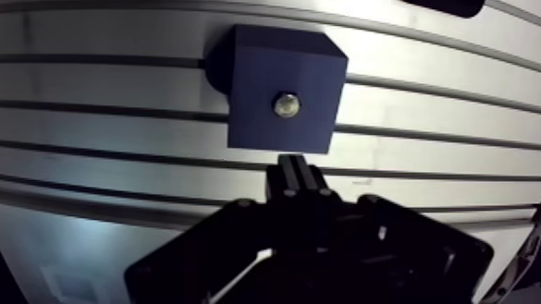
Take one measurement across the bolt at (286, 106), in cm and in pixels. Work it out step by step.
Real span: about 1.7 cm
Edge pixels: (278, 115), (296, 97)
Span in pixels = sqrt((296 - 278)^2 + (115 - 97)^2) = 25 px
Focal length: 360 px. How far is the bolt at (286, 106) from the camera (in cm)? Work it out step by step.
Depth = focal length * real span / span in pixels = 360 * 1.7 / 25 = 24.5 cm
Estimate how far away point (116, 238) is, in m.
0.387
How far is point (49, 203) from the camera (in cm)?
37.6
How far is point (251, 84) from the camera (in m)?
0.229
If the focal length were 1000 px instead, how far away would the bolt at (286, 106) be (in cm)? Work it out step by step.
Depth = focal length * real span / span in pixels = 1000 * 1.7 / 25 = 68.0 cm
